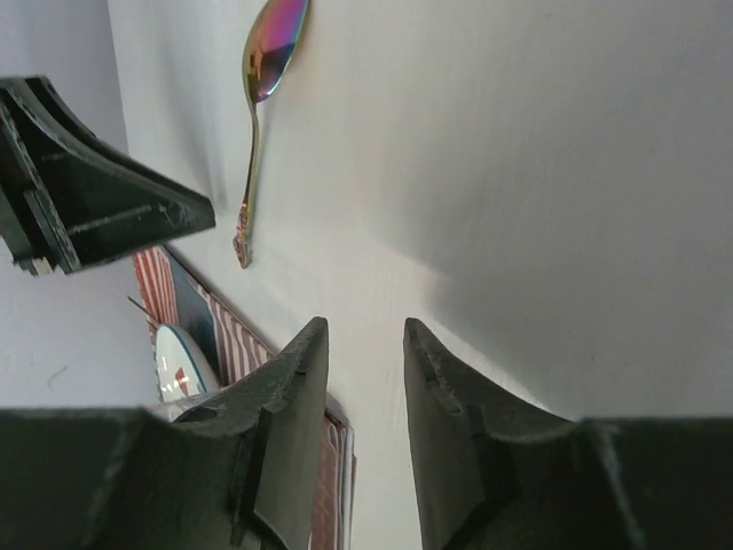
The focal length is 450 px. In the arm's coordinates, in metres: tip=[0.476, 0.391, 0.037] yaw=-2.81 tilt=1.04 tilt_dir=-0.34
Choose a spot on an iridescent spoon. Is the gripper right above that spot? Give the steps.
Iridescent spoon: pixel (273, 37)
Going straight down, the gripper lands at: (414, 309)
Error right in the picture ≈ -0.077 m
Error up in the picture ≈ 0.098 m
Picture right, in the arm's axes = (cos(yaw), sin(yaw)) = (cos(-2.81), sin(-2.81)) = (-0.946, -0.326)
Picture up, in the arm's axes = (-sin(yaw), cos(yaw)) = (0.326, -0.946)
Move = error right × picture right + error up × picture up = -0.077 × (-0.946, -0.326) + 0.098 × (0.326, -0.946) = (0.105, -0.068) m
Target = tip + move = (0.476, 0.391) + (0.105, -0.068) = (0.581, 0.323) m
Distance to move = √(0.105² + (-0.068)²) = 0.125 m
Lined up (within 0.02 m)? 0.125 ≥ 0.02, so no
